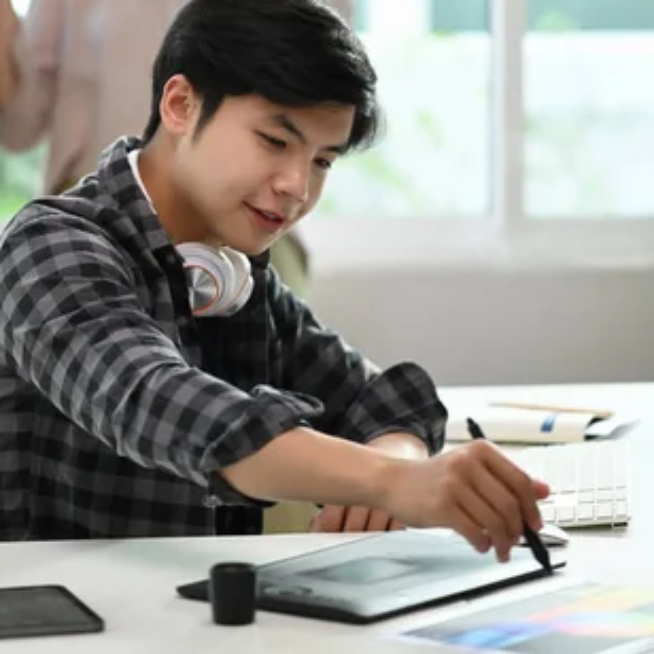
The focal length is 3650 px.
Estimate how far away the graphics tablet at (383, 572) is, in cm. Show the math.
Edge pixels: (260, 611), (525, 543)
Real size ≈ 20.7 cm
Apparent size = √((525 − 260)² + (611 − 543)²) = 274 px
Distance = focal length × real size / apparent size = 3650 × 20.7 / 274 = 275.7 cm
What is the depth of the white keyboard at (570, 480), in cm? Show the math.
Edge pixels: (506, 453), (627, 453)
Real size ≈ 11.4 cm
Apparent size = 627 − 506 = 121 px
Distance = focal length × real size / apparent size = 3650 × 11.4 / 121 = 343.9 cm
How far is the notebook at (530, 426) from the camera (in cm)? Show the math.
Edge pixels: (446, 423), (635, 423)
Real size ≈ 20.9 cm
Apparent size = 635 − 446 = 189 px
Distance = focal length × real size / apparent size = 3650 × 20.9 / 189 = 403.6 cm
